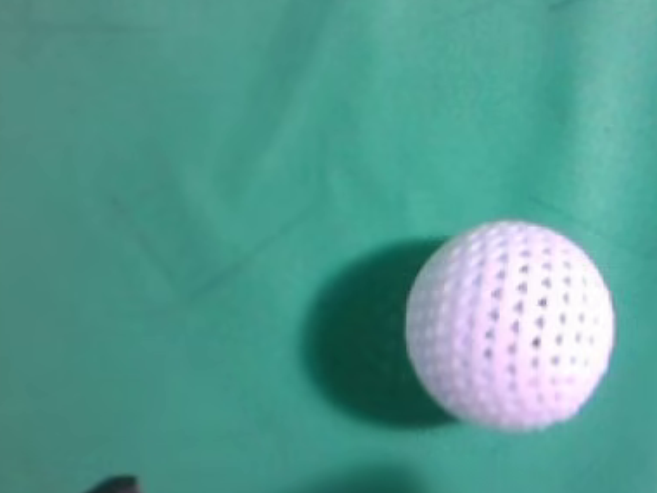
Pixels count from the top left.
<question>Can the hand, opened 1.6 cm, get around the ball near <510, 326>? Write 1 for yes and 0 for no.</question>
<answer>0</answer>
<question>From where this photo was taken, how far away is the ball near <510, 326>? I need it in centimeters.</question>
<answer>14.5 cm</answer>
